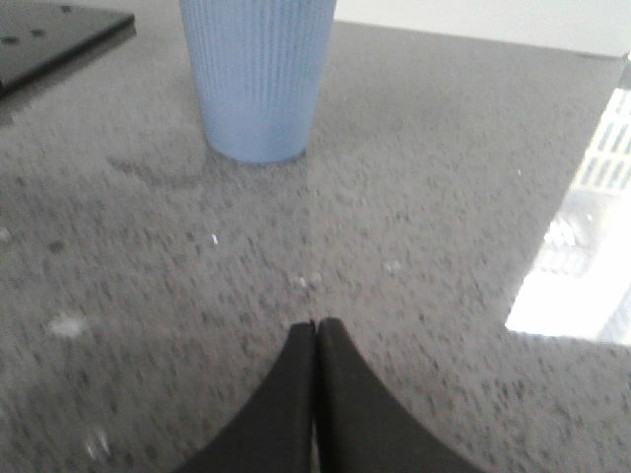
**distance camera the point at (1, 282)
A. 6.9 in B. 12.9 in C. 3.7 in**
A. 6.9 in

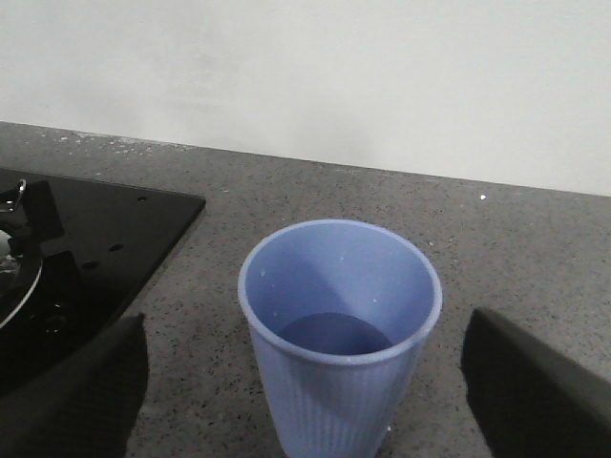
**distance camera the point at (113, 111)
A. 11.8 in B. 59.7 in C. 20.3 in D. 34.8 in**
C. 20.3 in

